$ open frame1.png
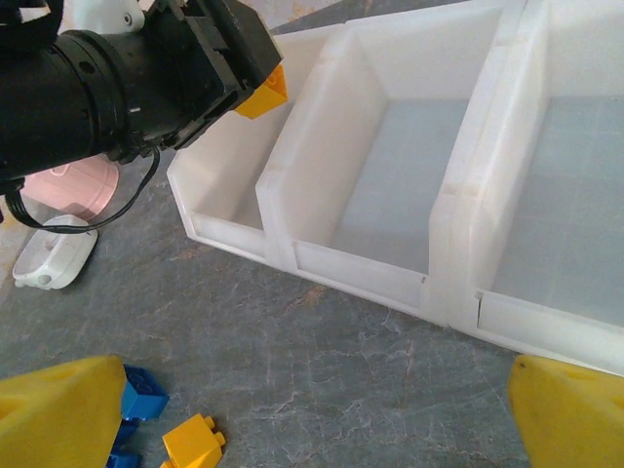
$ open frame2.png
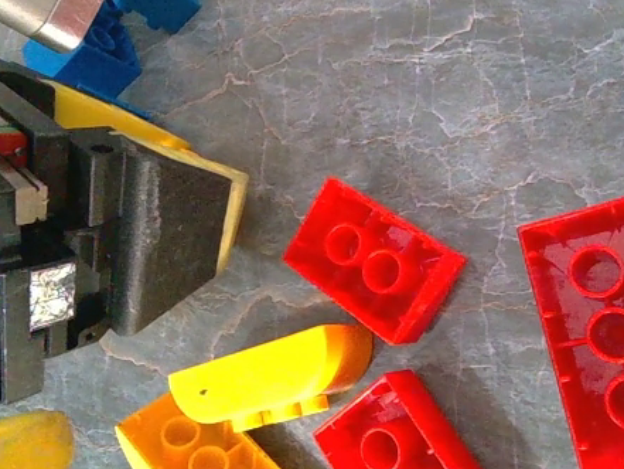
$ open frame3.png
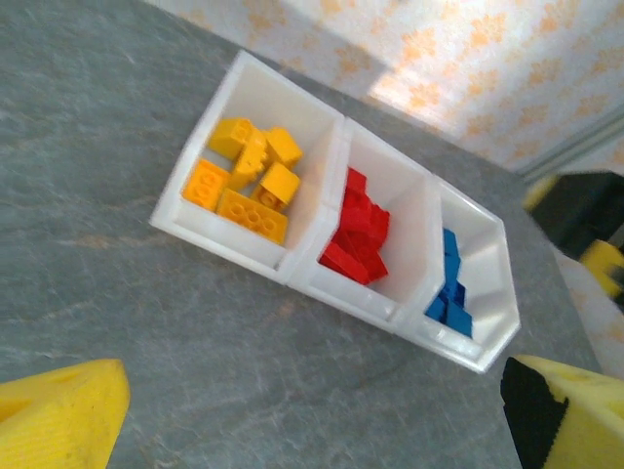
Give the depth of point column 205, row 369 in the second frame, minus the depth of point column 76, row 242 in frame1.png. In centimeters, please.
-28.3
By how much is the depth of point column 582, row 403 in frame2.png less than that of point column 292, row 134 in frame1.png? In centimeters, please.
12.5
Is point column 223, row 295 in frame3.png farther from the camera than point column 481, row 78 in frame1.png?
yes
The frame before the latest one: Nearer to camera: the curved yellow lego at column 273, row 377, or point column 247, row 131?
curved yellow lego at column 273, row 377
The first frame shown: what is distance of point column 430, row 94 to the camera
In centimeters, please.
29.9
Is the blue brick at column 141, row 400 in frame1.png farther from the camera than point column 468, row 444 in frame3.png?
no
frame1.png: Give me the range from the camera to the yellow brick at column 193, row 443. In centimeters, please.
26.4
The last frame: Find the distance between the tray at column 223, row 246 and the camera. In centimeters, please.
30.4
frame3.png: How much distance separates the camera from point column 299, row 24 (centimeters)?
50.4
